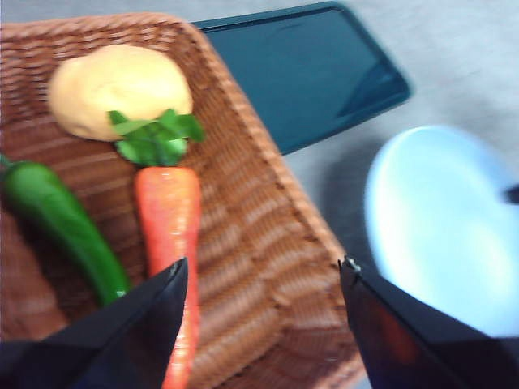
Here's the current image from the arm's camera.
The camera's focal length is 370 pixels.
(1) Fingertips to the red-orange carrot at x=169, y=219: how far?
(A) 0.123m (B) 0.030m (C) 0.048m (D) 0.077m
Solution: (A) 0.123m
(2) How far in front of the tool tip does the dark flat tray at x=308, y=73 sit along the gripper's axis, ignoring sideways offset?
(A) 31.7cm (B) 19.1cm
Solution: (A) 31.7cm
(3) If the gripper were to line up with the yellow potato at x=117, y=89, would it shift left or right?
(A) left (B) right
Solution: (A) left
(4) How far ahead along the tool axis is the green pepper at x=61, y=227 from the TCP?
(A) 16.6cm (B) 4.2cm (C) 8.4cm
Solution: (C) 8.4cm
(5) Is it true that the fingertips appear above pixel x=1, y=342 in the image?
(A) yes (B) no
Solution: (A) yes
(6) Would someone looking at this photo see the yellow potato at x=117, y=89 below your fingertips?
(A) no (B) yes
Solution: (A) no
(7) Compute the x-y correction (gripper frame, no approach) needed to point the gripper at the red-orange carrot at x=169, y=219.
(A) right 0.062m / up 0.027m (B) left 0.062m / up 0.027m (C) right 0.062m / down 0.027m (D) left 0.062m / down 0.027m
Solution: (D) left 0.062m / down 0.027m
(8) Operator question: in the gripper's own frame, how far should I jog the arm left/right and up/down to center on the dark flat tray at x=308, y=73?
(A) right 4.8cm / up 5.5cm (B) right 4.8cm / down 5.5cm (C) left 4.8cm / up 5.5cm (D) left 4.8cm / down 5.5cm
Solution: (A) right 4.8cm / up 5.5cm
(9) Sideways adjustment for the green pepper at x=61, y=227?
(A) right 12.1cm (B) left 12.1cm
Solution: (B) left 12.1cm
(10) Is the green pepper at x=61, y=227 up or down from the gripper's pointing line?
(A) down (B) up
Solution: (A) down
